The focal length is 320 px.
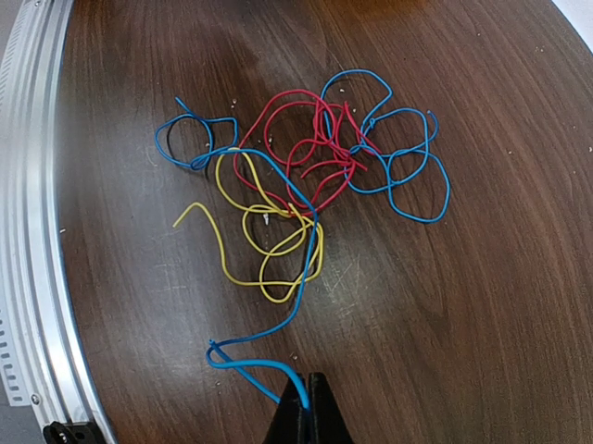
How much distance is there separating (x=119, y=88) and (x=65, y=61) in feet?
0.381

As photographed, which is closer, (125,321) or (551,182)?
(125,321)

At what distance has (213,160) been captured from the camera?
0.765 feet

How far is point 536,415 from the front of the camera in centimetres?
18.7

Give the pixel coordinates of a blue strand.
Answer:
(278, 325)

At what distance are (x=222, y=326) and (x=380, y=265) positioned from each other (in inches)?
4.69

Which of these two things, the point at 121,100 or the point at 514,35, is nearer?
the point at 121,100

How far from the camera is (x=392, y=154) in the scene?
9.17 inches

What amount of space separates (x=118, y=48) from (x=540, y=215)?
450 mm

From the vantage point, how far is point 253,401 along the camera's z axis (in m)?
0.196

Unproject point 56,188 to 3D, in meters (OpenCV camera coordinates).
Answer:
(-0.227, -0.029, 0.229)

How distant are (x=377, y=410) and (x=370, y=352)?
0.046 metres

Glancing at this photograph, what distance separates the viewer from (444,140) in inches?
9.39

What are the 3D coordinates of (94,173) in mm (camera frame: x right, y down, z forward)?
(-179, -41, 232)

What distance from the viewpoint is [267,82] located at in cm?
24.9

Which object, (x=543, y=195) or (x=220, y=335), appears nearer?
(x=220, y=335)

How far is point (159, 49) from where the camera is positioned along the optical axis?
0.260 m

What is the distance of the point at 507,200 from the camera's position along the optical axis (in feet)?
0.748
